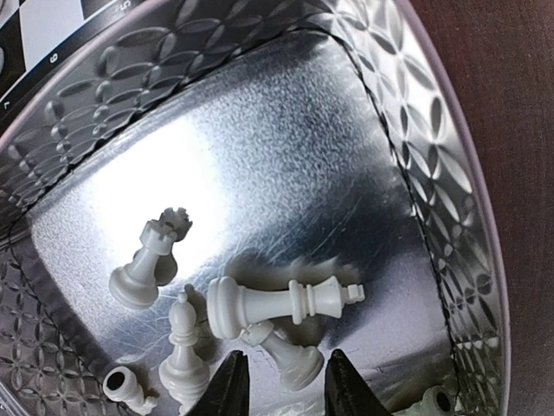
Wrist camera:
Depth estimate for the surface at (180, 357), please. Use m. 0.091 m
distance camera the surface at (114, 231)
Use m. 0.095 m
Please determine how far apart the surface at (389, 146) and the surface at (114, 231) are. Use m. 0.097 m
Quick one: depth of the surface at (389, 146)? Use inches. 3.2 in
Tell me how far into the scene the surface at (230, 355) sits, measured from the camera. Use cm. 8.5 cm
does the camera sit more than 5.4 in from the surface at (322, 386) no
